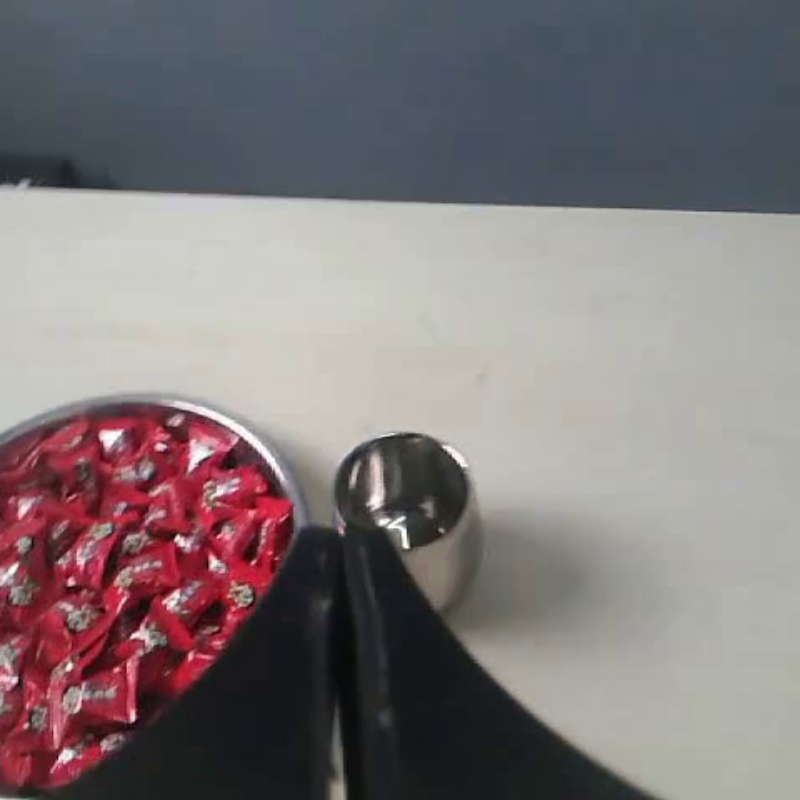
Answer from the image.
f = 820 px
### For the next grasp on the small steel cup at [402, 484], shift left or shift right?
right

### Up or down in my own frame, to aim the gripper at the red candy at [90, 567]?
down

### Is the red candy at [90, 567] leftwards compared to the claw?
yes

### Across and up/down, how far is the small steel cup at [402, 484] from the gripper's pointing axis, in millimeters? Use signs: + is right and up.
32, -129

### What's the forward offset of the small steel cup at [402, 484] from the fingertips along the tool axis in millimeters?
267

